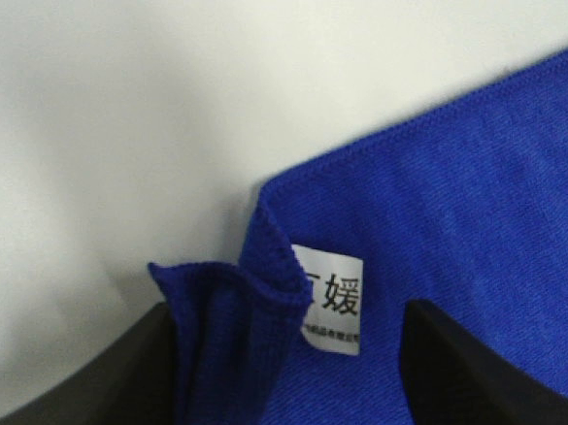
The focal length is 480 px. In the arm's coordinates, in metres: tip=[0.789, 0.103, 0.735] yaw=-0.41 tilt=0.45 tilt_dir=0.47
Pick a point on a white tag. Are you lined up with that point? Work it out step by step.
White tag: pixel (333, 301)
Where the gripper would land: (287, 335)
Error right in the picture ≈ 0.013 m
Error up in the picture ≈ 0.008 m
Picture right, in the arm's axes = (cos(yaw), sin(yaw)) = (cos(-0.41), sin(-0.41)) = (0.917, -0.399)
Picture up, in the arm's axes = (-sin(yaw), cos(yaw)) = (0.399, 0.917)
Move = error right * picture right + error up * picture up = 0.013 * (0.917, -0.399) + 0.008 * (0.399, 0.917) = (0.015, 0.002) m
Goal = tip + move = (0.789, 0.103) + (0.015, 0.002) = (0.804, 0.105) m
Length of the move = sqrt(0.015^2 + 0.002^2) = 0.015 m
Lined up (within 0.02 m)? 0.015 < 0.02, so yes
